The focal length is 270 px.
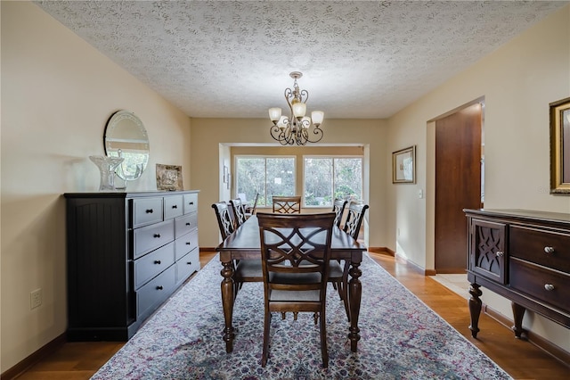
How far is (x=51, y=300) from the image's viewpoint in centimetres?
193

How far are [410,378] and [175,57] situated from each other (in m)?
3.11

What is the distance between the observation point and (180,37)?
7.15 feet

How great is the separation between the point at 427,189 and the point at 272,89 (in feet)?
7.90

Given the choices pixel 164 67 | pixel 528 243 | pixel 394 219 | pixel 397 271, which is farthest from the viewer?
pixel 394 219

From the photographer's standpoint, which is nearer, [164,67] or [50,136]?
[50,136]

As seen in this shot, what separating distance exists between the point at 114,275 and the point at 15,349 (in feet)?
2.07

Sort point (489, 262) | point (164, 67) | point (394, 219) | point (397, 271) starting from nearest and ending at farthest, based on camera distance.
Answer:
1. point (489, 262)
2. point (164, 67)
3. point (397, 271)
4. point (394, 219)

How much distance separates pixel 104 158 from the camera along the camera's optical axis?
229 cm

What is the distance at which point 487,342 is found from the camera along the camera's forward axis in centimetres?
203

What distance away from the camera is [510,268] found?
1732 mm

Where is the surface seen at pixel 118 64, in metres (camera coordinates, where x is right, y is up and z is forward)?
(-1.66, 1.25, 2.70)

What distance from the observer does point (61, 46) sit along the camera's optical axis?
2.03 metres

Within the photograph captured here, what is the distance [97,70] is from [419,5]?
2658 millimetres

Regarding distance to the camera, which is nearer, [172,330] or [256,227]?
[172,330]

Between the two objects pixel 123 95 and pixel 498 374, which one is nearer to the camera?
pixel 498 374

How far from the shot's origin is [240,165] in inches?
263

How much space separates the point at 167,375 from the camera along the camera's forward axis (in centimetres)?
166

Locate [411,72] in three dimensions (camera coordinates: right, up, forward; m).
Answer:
(1.33, 1.24, 2.85)

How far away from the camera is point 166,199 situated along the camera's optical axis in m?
2.72

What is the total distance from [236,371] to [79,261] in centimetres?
144

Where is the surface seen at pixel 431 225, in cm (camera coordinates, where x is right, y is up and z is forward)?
(196, -47, 360)

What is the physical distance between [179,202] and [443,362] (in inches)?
109
